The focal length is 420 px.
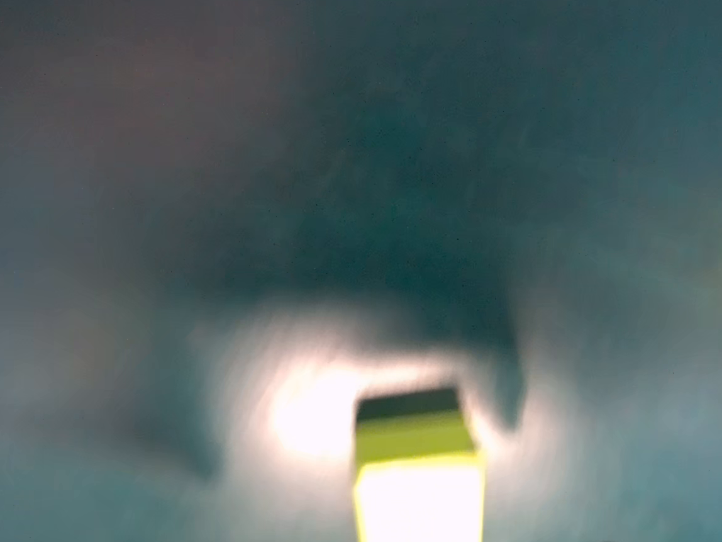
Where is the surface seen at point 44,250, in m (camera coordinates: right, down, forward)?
(-0.062, -0.003, 0.088)

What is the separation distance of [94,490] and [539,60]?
13.8 centimetres

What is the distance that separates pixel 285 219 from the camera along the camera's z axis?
0.087 m

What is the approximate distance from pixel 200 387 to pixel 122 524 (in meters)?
0.049

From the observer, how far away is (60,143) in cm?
8.2

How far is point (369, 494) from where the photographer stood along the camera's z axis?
3.81 inches

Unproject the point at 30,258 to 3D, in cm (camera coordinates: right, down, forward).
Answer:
(-6.5, -0.2, 8.9)

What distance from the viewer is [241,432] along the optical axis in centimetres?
10.5

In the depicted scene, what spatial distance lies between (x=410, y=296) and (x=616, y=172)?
0.048m

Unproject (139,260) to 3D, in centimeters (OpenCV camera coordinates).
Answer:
(-4.4, -0.2, 8.9)

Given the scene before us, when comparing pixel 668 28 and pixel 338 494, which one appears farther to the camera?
pixel 338 494

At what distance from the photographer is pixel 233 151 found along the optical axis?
82 mm

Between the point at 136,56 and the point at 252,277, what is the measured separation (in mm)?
41

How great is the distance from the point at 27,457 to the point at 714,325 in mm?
170

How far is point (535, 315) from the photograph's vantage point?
9.5cm

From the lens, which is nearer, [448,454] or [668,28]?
[668,28]

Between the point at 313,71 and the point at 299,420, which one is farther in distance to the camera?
the point at 299,420

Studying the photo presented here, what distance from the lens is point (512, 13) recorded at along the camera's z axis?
0.245 feet

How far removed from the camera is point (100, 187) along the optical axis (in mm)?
84

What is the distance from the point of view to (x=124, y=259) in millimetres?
89

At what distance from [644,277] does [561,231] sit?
0.94 inches
